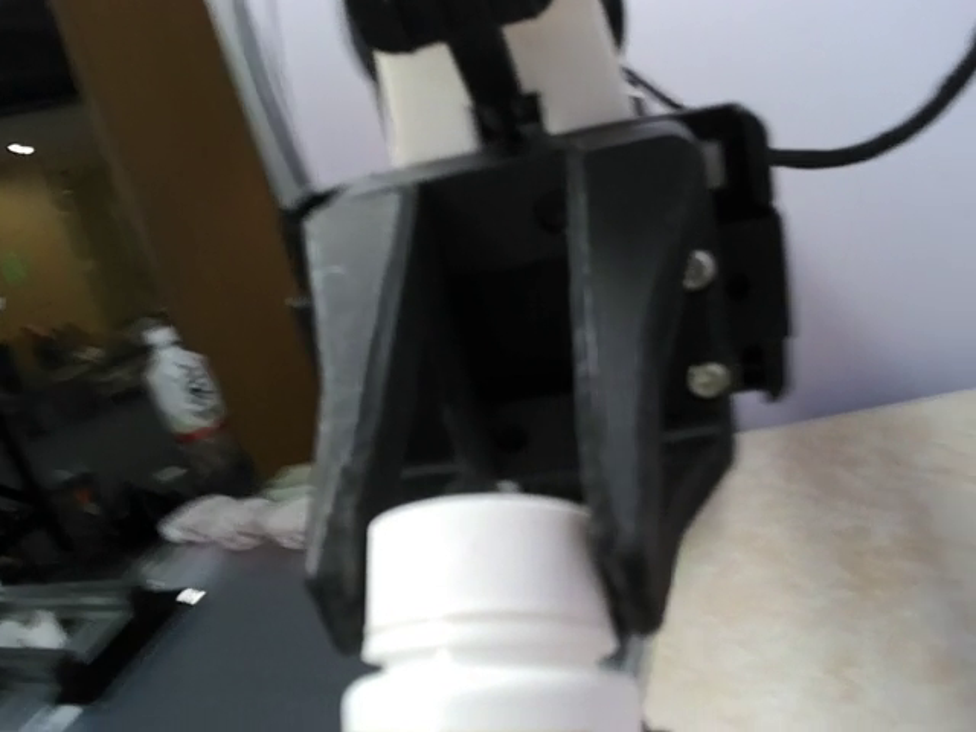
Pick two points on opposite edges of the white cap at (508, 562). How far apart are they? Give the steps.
Actual size ~ 2.5 cm
Opposite edges: (367, 567), (590, 560)
Size in the image = sqrt((590 - 367)**2 + (567 - 560)**2) = 223 px
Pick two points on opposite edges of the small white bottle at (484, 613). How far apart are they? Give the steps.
Actual size ~ 2.6 cm
Opposite edges: (366, 613), (607, 613)
Size in the image = 607 - 366 = 241 px
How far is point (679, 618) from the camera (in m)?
0.480
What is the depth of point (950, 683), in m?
0.349
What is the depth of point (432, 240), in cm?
13.8
